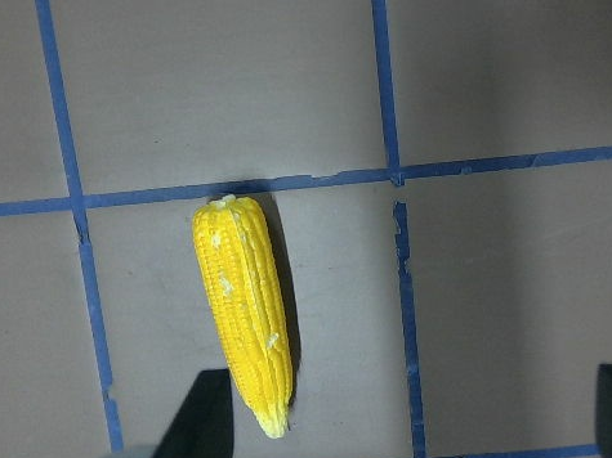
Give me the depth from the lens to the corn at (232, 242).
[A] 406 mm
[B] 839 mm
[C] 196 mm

[A] 406 mm

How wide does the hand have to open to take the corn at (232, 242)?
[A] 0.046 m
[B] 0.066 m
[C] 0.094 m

[A] 0.046 m

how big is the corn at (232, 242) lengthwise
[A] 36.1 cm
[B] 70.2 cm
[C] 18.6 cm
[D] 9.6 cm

[C] 18.6 cm

